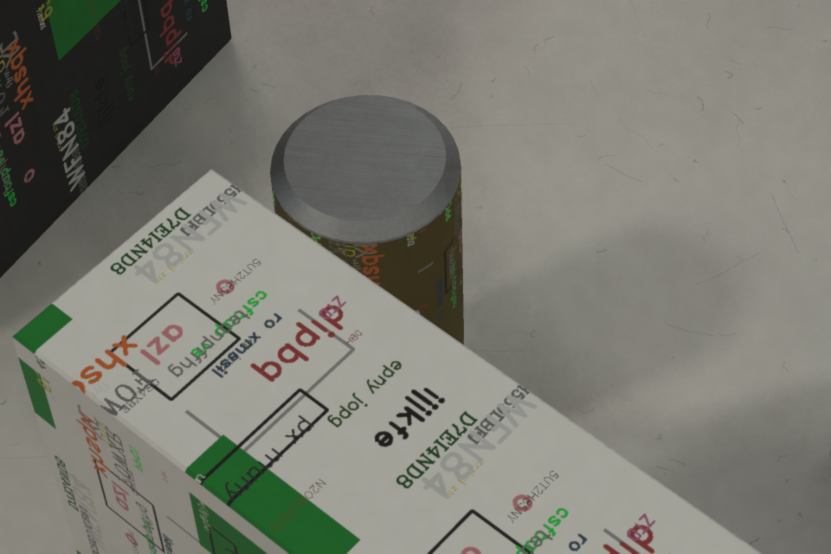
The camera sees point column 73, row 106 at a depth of 0.746 m.
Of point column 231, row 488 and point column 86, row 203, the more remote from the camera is point column 86, row 203.
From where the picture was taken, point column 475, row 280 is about 0.751 m away.
